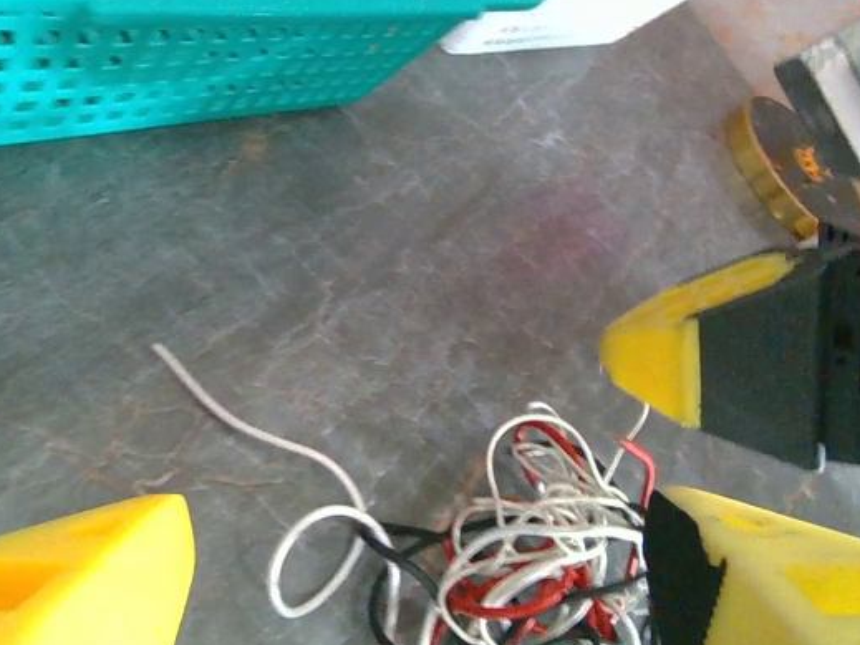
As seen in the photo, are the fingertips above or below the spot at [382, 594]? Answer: above
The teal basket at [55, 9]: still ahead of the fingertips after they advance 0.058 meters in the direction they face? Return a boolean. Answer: true
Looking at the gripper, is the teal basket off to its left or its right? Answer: left
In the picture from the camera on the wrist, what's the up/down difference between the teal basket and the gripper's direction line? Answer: up 0.064 meters
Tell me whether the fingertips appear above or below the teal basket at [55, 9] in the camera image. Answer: below
